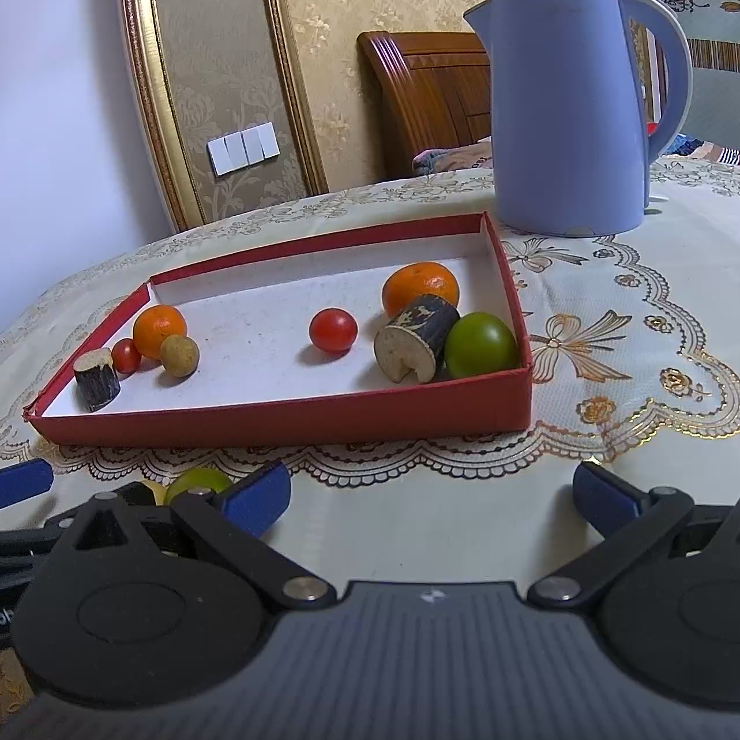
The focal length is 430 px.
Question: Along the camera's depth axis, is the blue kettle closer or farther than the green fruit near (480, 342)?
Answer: farther

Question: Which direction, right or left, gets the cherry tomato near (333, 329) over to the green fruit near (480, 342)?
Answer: right

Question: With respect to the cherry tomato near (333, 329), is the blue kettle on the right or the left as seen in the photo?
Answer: right

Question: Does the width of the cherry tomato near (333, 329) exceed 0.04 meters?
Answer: nope

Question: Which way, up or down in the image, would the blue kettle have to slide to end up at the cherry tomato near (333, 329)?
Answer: down

